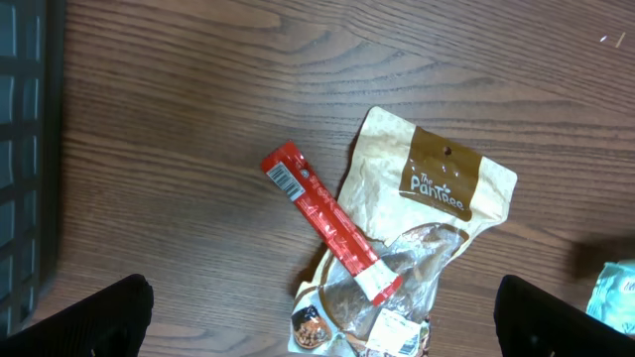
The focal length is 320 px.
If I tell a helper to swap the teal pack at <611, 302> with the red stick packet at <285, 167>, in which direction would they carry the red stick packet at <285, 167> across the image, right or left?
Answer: right
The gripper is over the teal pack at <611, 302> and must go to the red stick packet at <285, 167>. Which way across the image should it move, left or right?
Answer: left
